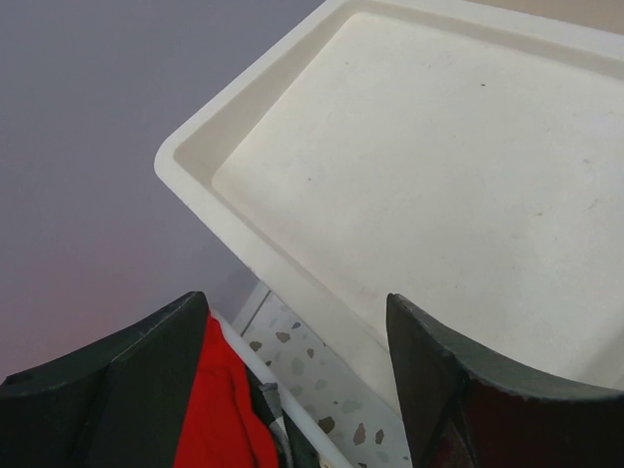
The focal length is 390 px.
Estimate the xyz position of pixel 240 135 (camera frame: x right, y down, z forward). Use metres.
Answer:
(-0.049, -0.067, 0.265)

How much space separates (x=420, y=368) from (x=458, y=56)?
191 mm

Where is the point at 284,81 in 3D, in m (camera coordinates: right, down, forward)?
(-0.019, -0.104, 0.266)

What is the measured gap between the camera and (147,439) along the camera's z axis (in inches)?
3.74

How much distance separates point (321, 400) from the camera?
419 mm

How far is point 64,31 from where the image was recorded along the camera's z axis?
26.2 cm

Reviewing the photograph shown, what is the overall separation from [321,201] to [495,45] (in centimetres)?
13.0

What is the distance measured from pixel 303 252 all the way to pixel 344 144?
0.07m

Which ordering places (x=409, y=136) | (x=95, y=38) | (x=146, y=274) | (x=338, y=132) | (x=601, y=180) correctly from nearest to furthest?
(x=601, y=180) < (x=409, y=136) < (x=338, y=132) < (x=95, y=38) < (x=146, y=274)

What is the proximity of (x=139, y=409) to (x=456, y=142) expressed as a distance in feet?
0.60

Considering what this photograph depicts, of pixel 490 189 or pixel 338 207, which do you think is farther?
pixel 338 207

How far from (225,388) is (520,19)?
34.8 cm

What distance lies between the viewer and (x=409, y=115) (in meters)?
0.22

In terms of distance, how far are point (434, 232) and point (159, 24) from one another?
10.62 inches

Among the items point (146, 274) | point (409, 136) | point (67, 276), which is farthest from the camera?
point (146, 274)

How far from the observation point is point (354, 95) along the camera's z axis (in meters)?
0.24

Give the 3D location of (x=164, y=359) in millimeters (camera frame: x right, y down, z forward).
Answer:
(-40, 34, 105)

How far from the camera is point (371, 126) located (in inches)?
8.98

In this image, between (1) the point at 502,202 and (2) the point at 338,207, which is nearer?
(1) the point at 502,202

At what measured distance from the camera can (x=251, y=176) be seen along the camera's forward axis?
25.2cm

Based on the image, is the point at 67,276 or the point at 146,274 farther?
the point at 146,274

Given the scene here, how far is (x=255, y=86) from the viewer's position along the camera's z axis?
0.839 ft

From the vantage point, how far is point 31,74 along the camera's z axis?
0.848 feet
